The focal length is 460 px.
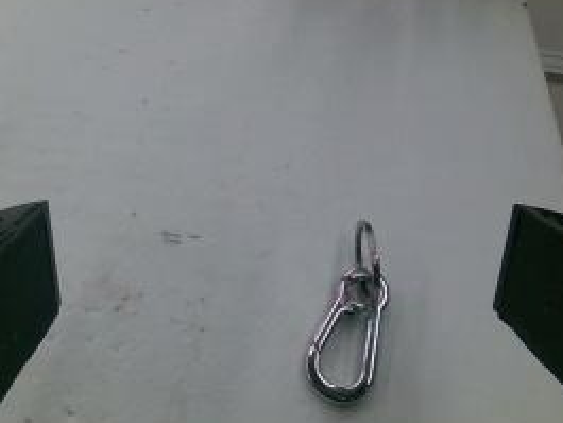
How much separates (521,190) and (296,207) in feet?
0.32

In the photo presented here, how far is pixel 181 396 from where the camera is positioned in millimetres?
157

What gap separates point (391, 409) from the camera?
158 mm

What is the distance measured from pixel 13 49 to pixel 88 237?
0.478 ft

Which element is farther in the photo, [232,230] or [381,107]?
[381,107]

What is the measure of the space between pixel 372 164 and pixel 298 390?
4.07 inches

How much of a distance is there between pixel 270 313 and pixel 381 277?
0.04m

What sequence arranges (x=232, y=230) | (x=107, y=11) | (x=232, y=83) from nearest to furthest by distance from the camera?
(x=232, y=230)
(x=232, y=83)
(x=107, y=11)

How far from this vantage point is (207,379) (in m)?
0.16

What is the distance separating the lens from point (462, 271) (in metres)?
0.19

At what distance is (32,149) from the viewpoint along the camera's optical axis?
21.3cm

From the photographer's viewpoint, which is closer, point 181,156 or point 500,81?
point 181,156

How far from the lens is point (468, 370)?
0.546 feet

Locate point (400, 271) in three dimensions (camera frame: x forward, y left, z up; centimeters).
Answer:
(18.6, -4.5, -2.3)

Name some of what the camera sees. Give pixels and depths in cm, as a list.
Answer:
- carabiner [349,341]: 16.9 cm

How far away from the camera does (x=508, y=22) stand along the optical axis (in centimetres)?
27.0

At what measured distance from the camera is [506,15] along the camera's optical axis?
0.27m

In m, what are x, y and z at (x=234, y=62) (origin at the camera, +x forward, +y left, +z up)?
(0.249, 0.026, 0.082)
